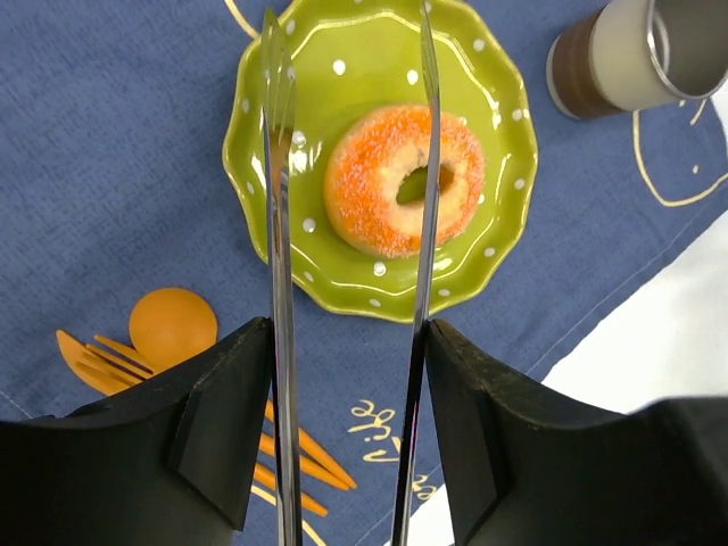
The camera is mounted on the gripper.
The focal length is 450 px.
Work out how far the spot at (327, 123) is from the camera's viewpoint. 25.3 centimeters.
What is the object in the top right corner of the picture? A brown and cream cup
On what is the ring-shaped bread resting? The ring-shaped bread is resting on a green plate with white dots.
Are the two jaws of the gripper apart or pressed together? The two jaws of the gripper are apart.
